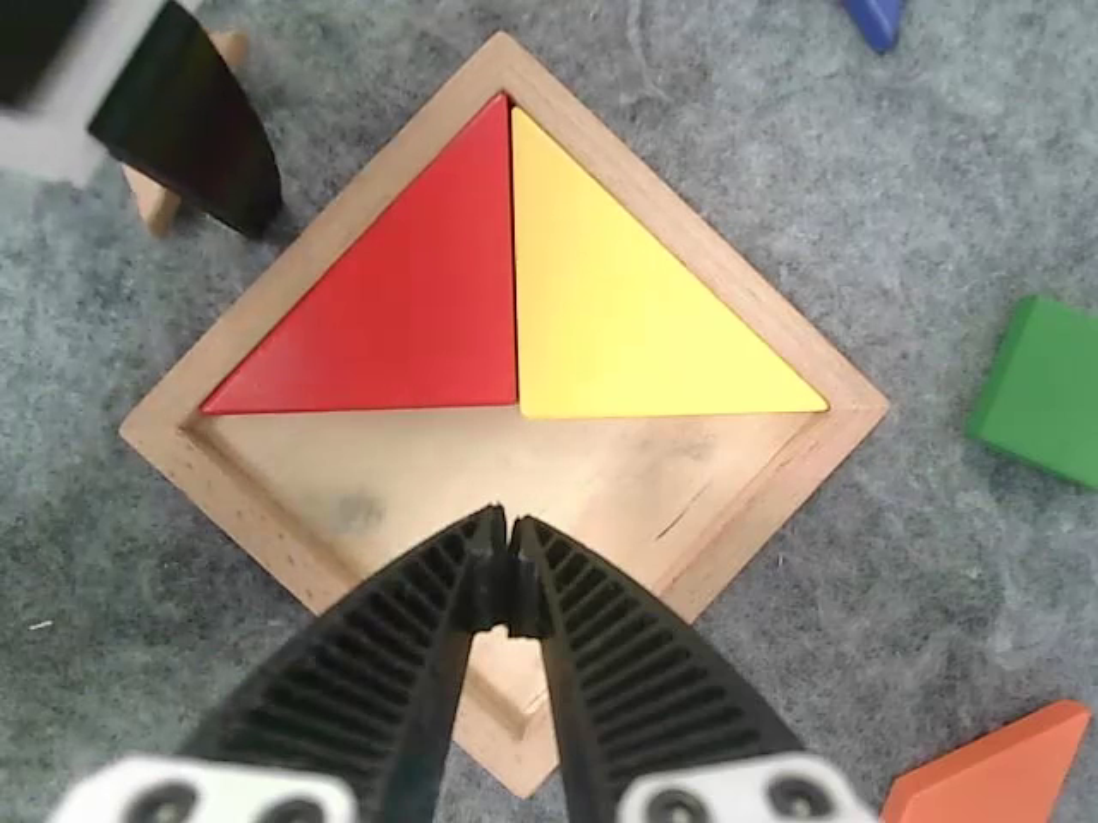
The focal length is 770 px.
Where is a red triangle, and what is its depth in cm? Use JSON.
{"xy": [405, 326], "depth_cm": 17.0}
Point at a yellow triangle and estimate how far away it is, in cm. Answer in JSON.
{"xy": [627, 335], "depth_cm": 17.2}
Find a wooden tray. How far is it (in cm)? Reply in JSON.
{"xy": [321, 496], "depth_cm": 17.6}
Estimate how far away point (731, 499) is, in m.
0.180
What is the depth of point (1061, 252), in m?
0.186
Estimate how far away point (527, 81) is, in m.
0.171
